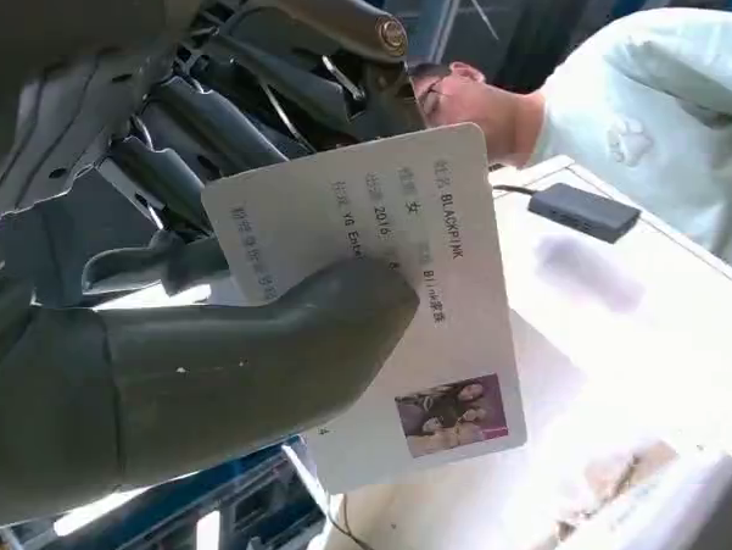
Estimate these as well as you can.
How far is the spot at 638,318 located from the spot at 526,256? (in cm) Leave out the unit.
9.0
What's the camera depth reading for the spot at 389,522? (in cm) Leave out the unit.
107.7
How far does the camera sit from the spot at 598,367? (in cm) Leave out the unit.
33.3
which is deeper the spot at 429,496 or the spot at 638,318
spot at 429,496
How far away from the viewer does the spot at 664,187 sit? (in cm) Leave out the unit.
67.2
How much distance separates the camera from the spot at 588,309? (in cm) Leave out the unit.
36.8
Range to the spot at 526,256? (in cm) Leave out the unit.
39.7
